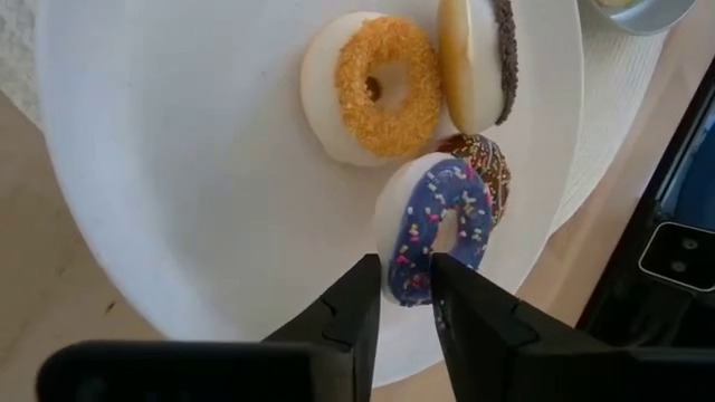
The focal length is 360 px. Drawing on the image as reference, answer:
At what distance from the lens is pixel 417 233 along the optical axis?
0.320 ft

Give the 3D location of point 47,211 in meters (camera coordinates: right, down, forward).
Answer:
(-0.081, 0.002, 0.093)

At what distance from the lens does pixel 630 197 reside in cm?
27.1

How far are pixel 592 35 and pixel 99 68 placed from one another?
235 mm

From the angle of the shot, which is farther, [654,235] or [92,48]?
[654,235]

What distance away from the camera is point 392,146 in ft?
0.378

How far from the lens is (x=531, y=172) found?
0.176 meters

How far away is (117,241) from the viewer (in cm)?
8.3

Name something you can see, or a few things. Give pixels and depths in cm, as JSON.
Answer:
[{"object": "white plate", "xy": [202, 191], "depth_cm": 10.3}, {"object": "purple donut", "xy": [434, 225], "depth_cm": 10.0}]

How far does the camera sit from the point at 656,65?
0.832 ft

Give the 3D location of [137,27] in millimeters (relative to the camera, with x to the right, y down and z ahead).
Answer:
(-53, -42, 86)

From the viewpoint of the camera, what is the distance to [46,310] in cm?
9.6

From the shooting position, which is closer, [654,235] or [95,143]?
[95,143]

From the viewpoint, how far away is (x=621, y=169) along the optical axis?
0.837 feet

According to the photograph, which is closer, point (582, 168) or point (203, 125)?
point (203, 125)

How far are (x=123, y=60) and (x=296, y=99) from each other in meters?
0.048

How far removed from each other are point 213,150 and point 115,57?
32 millimetres

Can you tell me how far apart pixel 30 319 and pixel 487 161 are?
0.507ft
